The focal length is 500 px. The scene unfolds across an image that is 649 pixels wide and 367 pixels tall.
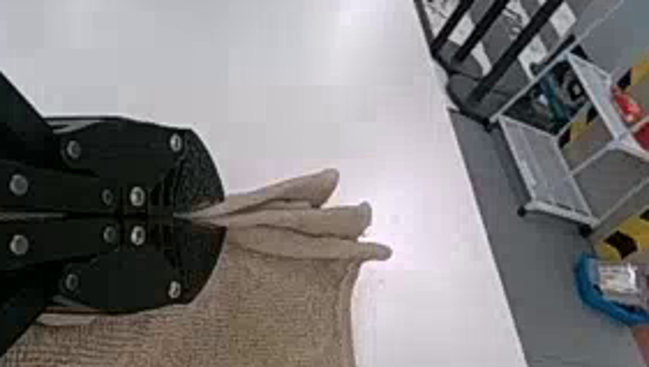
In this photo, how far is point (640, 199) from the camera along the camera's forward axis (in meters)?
1.934

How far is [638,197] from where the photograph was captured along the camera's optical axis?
1.942 metres

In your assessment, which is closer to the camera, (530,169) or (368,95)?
(368,95)

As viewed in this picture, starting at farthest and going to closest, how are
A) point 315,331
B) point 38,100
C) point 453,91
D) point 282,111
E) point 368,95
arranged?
1. point 453,91
2. point 368,95
3. point 282,111
4. point 38,100
5. point 315,331

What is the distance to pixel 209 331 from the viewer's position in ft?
0.868

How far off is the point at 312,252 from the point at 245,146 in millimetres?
120

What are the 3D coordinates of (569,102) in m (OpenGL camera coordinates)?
(1.272, 0.423, -2.484)

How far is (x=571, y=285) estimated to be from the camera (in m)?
1.835

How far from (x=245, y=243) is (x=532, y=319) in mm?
1571

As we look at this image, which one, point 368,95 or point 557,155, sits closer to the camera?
point 368,95

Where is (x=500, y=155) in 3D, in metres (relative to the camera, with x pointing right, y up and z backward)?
(0.809, 0.128, -2.236)

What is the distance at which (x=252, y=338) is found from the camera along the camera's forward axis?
0.272m

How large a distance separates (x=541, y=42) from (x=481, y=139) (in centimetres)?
144.8

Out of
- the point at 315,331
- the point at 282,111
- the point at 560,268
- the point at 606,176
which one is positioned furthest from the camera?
the point at 606,176

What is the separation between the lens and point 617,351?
1689 mm

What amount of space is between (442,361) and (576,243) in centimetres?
199.2

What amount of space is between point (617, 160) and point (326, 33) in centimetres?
198.8

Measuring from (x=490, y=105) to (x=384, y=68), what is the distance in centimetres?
207.7

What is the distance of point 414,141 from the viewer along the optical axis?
0.487 metres

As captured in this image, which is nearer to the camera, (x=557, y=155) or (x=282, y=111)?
(x=282, y=111)

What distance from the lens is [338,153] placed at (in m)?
0.426

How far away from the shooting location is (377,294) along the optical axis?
0.346 metres

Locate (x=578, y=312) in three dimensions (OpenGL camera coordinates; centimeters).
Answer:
(94.7, -48.3, -173.8)
